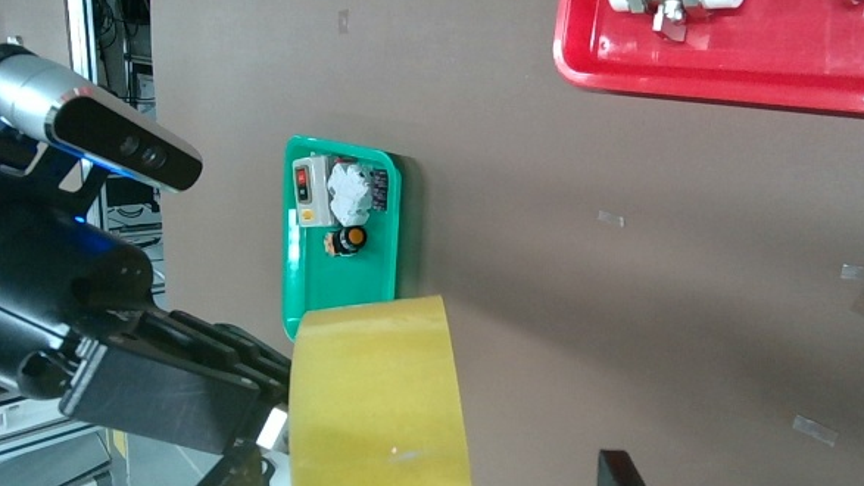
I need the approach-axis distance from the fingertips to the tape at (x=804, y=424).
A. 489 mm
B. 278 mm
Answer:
B. 278 mm
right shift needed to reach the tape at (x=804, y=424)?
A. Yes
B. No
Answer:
A. Yes
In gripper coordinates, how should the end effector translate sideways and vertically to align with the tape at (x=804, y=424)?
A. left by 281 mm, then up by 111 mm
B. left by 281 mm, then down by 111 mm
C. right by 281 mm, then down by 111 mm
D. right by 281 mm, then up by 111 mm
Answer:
C. right by 281 mm, then down by 111 mm
